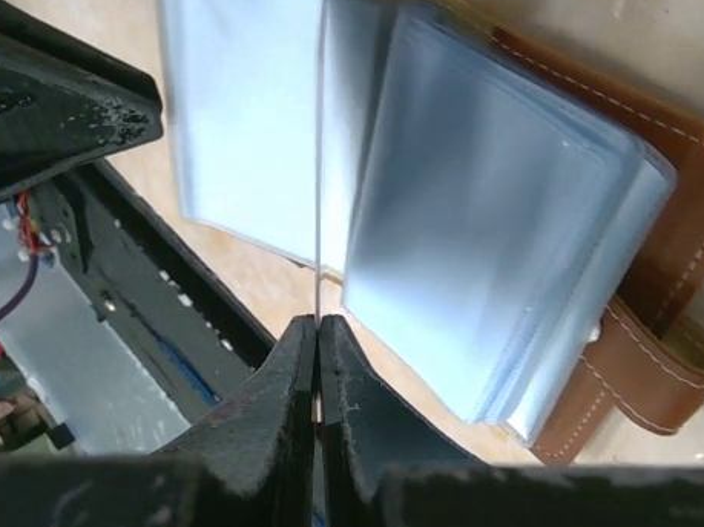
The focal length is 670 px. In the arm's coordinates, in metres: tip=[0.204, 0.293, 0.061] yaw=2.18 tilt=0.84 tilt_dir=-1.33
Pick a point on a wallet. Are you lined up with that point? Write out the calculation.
Wallet: pixel (335, 51)
Where the gripper would land, going straight down: (416, 265)
Offset right in the image ≈ -0.030 m
Offset up in the image ≈ 0.048 m
Image right, in the arm's axes = (cos(yaw), sin(yaw)) = (cos(2.18), sin(2.18)) = (-0.572, 0.820)
Image up, in the arm's axes = (-sin(yaw), cos(yaw)) = (-0.820, -0.572)
Move = offset right × image right + offset up × image up = -0.030 × (-0.572, 0.820) + 0.048 × (-0.820, -0.572) = (-0.022, -0.052) m
New position = tip + move = (0.204, 0.293) + (-0.022, -0.052) = (0.182, 0.241) m
Length of the move = √((-0.022)² + (-0.052)²) = 0.056 m
Lined up (within 0.02 m)? 0.056 ≥ 0.02, so no
